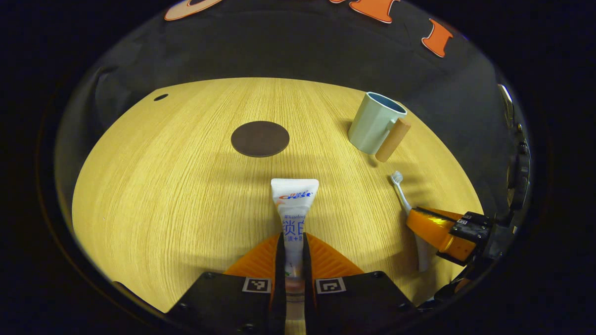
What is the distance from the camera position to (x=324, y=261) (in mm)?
89

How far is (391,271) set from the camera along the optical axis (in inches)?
4.94

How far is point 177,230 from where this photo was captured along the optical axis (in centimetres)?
12.2

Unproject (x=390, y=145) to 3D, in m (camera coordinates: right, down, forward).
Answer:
(0.125, -0.034, 0.186)

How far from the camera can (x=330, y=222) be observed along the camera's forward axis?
164 mm

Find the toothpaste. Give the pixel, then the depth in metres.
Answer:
[293, 210], 0.139 metres

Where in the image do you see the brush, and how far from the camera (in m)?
(404,197), 0.197 m

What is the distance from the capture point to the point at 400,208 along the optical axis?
0.624ft

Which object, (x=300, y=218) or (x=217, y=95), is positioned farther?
(x=217, y=95)

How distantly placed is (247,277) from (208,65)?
642mm

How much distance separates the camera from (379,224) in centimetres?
17.0

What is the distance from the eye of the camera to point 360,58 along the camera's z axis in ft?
1.377

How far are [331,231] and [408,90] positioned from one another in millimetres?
779

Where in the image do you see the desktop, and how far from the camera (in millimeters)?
[174, 185], 160 millimeters

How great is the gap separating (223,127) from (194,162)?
0.098 m

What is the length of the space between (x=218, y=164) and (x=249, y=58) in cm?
47.1

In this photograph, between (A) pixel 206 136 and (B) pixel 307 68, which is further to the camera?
(B) pixel 307 68

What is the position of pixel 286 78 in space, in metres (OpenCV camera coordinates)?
(-0.042, -0.377, 0.502)

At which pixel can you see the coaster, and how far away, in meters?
(260, 139), 0.234 meters

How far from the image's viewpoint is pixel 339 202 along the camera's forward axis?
7.21 inches

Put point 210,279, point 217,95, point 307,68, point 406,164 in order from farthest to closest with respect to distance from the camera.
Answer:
point 307,68 > point 217,95 > point 406,164 > point 210,279
